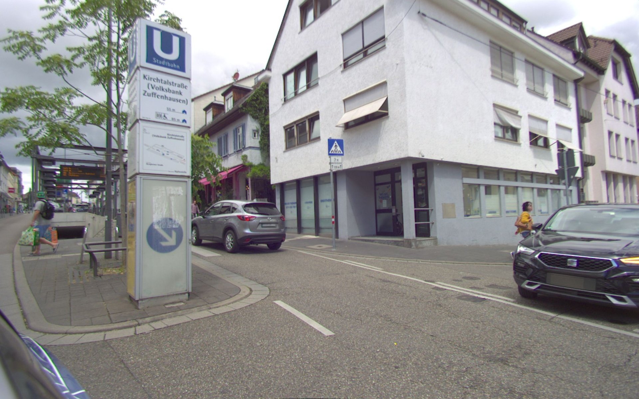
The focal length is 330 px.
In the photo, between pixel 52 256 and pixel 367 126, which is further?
pixel 367 126

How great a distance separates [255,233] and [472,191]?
937 cm

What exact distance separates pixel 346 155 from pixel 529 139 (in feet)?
31.2

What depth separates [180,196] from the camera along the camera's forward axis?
4982 mm

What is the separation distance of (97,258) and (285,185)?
10027 millimetres

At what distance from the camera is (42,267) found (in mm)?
7102

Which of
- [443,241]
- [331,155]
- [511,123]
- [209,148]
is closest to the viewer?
[209,148]

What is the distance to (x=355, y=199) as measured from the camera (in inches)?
544

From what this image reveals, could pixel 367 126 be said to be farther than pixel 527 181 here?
No

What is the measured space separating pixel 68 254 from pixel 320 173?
9.43 m

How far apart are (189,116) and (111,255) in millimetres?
5247

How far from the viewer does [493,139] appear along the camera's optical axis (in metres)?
13.8

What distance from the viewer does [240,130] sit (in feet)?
69.6

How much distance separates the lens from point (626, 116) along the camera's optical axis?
25561 millimetres

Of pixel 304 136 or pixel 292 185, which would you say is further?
pixel 292 185

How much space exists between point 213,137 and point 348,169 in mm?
7812

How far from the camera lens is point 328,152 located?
11.3 m

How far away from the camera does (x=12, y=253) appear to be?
29.8 ft

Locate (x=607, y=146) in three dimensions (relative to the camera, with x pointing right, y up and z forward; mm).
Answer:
(19486, 3387, 22070)

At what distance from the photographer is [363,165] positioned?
541 inches

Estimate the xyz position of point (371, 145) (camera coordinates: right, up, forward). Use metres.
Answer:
(2.05, 1.86, 11.94)

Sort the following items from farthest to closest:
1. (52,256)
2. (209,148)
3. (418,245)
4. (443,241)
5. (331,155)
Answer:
(331,155)
(443,241)
(418,245)
(52,256)
(209,148)

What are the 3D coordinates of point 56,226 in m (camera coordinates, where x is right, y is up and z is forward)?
(-7.78, -0.84, 9.98)
